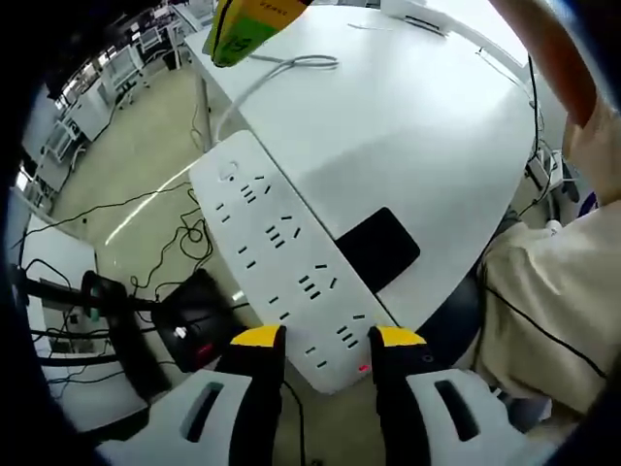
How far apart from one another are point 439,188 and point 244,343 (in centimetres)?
20.4

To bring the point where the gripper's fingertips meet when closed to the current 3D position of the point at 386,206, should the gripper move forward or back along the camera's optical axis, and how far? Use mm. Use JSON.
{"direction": "forward", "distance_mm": 42}

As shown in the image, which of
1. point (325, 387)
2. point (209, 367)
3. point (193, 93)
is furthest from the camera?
point (193, 93)

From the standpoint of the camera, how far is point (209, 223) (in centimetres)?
14.3

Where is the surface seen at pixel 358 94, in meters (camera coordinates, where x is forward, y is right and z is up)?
(0.217, 0.045, 0.179)

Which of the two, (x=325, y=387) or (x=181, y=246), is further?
(x=181, y=246)

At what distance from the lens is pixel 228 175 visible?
0.154 m

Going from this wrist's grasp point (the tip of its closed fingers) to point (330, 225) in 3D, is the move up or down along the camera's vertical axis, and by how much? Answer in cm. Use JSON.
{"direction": "up", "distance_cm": 5.6}

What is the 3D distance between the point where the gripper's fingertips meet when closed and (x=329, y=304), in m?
0.008

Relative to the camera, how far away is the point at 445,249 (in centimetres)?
15.8

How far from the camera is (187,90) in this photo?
1355 mm

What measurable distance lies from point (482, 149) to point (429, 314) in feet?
0.802

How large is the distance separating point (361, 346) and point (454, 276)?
102 mm

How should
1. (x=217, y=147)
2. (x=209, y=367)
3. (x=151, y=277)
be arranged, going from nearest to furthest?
1. (x=217, y=147)
2. (x=209, y=367)
3. (x=151, y=277)

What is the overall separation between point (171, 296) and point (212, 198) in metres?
0.914

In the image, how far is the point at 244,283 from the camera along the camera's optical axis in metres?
0.131

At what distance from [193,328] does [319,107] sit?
95.1 centimetres

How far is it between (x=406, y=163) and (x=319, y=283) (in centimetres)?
14.3

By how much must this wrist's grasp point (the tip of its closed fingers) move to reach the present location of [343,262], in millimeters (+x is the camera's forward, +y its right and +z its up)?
(10, 16, 31)

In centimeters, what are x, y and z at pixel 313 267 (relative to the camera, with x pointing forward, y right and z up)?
(13.4, -0.7, -2.3)

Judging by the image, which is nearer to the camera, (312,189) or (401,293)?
(401,293)

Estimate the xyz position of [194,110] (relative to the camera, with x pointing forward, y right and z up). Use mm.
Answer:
(1225, -1087, 1032)

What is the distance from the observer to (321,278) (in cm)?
13.2

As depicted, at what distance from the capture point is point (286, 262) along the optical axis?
135mm

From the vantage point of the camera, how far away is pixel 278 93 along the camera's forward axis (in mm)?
210

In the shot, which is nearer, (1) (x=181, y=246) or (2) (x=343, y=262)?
(2) (x=343, y=262)

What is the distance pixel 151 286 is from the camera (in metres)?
0.791
